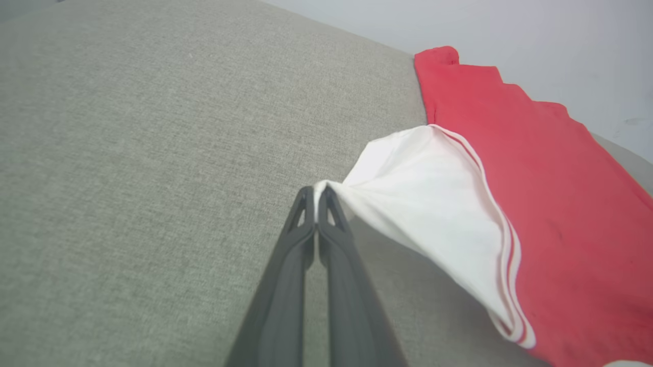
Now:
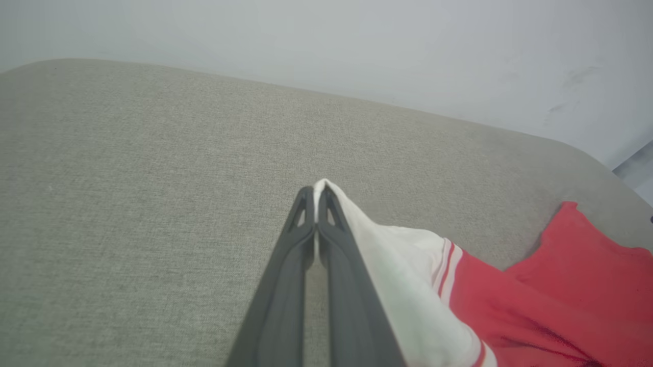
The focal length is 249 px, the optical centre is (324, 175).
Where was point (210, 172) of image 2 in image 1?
[317, 76]
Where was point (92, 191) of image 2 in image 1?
[225, 67]
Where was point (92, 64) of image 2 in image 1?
out of view
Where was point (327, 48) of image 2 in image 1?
[412, 12]
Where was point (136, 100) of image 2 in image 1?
[250, 17]
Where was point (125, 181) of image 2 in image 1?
[250, 66]
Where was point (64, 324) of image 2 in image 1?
[208, 144]
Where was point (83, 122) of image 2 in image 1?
[211, 22]
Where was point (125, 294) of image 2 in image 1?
[255, 137]
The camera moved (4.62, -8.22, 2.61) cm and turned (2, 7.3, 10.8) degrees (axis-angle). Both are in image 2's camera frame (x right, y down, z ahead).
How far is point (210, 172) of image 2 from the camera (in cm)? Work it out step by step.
In image 1: (317, 76)
Lens distortion: small
Corrected for the turn = (317, 76) rotated by (-2, -7.3, -10.8) degrees = (268, 90)
Shift in y = 90 - 172 = -82 px
Pixels from centre = 90 - 175 = -85 px
Depth = (focal length · move down - pixels from centre · move ahead) / shift = (249 · (-8.22) - (-85) · 2.61) / (-82) = (-2046.78 - (-221.85)) / (-82) = -1824.93 / (-82) = 22.3 cm
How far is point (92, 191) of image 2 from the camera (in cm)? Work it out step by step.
In image 1: (225, 67)
Lens distortion: too large to triangulate
Depth ≈ 18.6 cm
